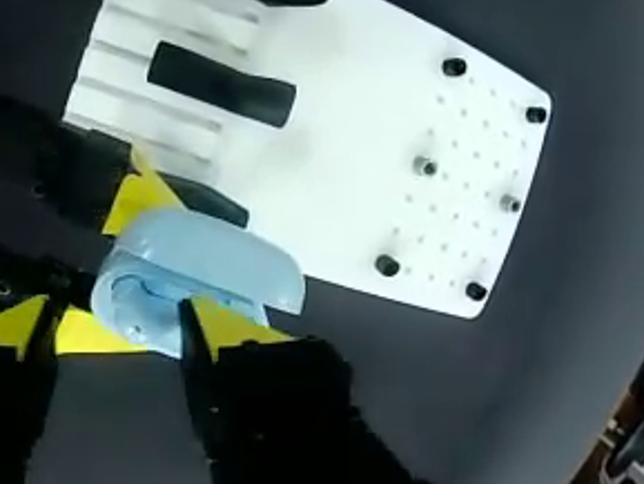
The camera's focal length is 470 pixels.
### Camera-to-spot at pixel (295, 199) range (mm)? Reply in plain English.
Approximately 254 millimetres.

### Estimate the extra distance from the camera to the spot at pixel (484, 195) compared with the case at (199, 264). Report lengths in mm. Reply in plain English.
Close to 193 millimetres.

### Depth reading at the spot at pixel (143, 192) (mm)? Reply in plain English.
Roughly 110 millimetres from the viewpoint.

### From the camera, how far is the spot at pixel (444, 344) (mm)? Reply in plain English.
Maybe 335 millimetres.

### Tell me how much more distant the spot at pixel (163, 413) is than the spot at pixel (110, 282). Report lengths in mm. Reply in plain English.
Estimated 169 millimetres.

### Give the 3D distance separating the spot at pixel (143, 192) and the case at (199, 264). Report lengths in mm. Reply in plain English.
About 24 millimetres apart.

